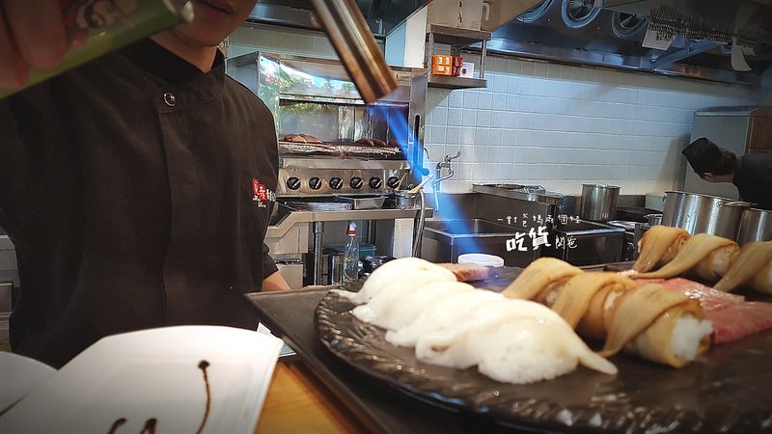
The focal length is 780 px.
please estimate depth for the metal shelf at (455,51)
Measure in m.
3.52 m.
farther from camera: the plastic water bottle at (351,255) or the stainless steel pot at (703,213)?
The plastic water bottle.
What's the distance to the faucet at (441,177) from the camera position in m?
3.67 m.
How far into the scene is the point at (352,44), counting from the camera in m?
1.12 m.
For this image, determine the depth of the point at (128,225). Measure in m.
1.62 m.
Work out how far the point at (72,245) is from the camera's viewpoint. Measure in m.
1.61 m.
